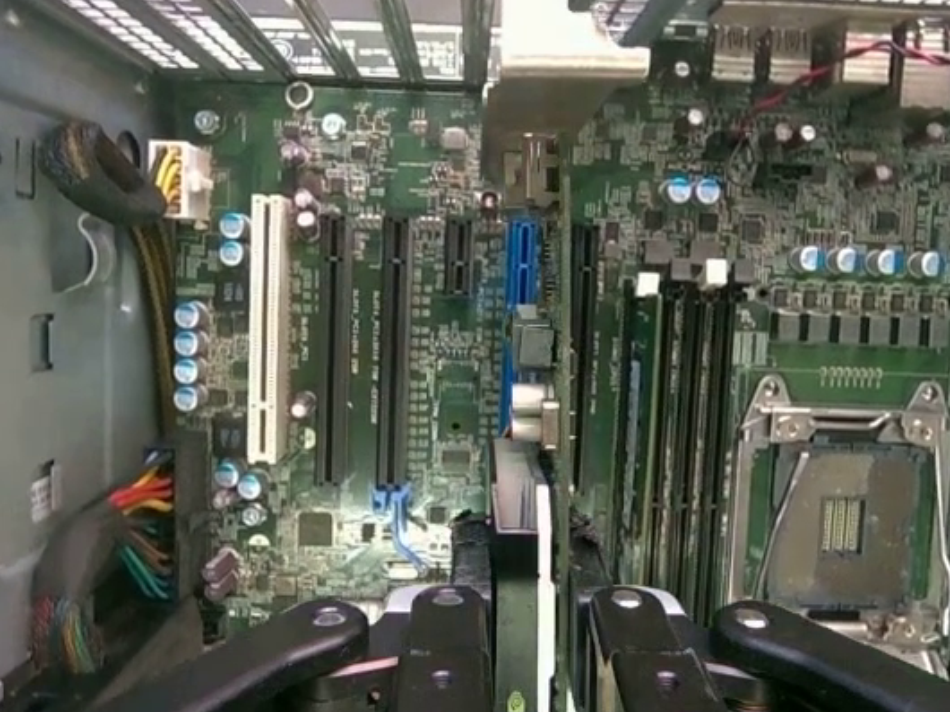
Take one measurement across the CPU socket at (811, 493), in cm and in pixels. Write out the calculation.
Actual span ≈ 7.5 cm
Edges: (732, 490), (943, 500)
Span in pixels = √((943 - 732)² + (500 - 490)²) = 211 px
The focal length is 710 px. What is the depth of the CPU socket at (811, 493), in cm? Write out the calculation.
Depth = focal length · actual span / span in pixels = 710 · 7.5 / 211 = 25.2 cm
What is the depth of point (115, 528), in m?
0.19
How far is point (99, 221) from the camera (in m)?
0.19
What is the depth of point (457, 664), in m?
0.09
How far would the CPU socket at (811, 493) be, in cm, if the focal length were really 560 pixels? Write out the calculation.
Depth = focal length · actual span / span in pixels = 560 · 7.5 / 211 = 19.9 cm
